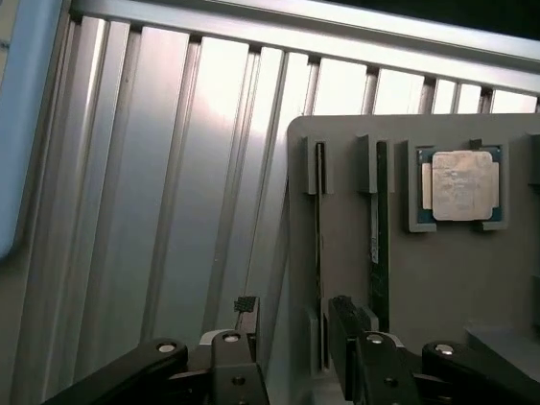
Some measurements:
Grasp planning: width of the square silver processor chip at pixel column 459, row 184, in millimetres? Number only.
42
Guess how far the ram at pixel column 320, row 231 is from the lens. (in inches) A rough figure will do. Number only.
9
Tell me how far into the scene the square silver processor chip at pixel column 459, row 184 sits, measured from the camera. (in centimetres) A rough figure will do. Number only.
23
